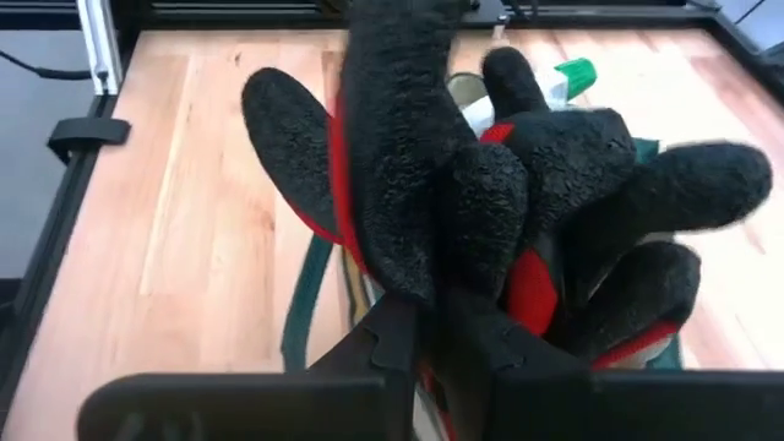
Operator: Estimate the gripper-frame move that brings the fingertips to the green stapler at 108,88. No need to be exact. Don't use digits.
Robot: Green stapler not found
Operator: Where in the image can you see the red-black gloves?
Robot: 489,184
